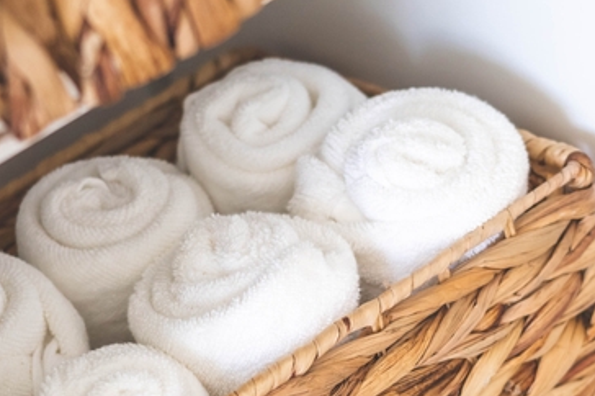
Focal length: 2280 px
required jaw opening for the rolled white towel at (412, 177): 9 cm.
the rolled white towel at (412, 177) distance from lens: 84 cm.
